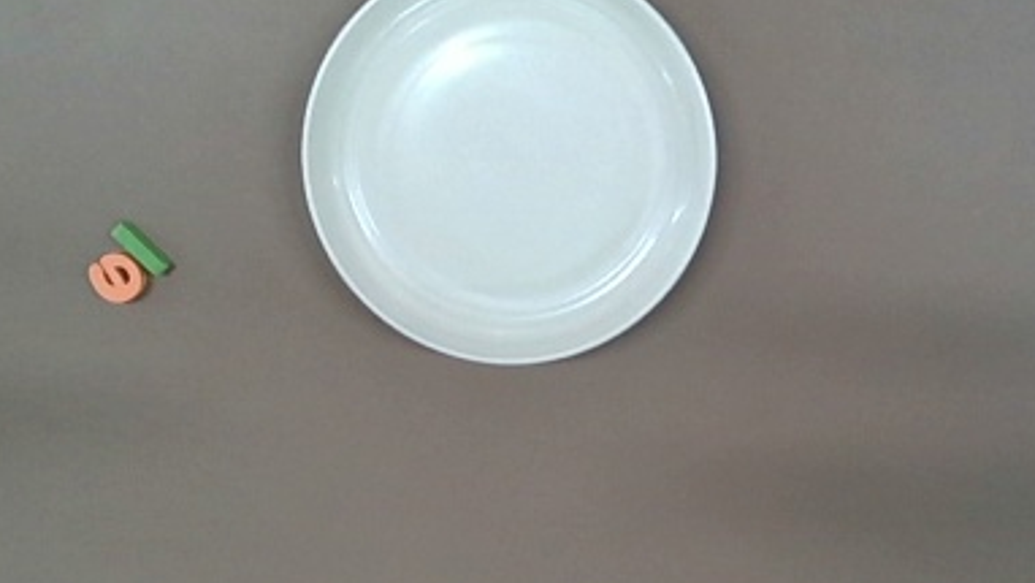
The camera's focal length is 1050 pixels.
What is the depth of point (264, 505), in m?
0.570
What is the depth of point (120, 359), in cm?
55.0
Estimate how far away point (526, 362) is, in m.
0.529
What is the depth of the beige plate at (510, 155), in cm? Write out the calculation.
Physical span ~ 19.9 cm
Opposite edges: (302, 157), (719, 157)
Span in the image = 719 - 302 = 417 px
Depth = focal length * physical span / span in the image = 1050 * 19.9 / 417 = 50.1 cm
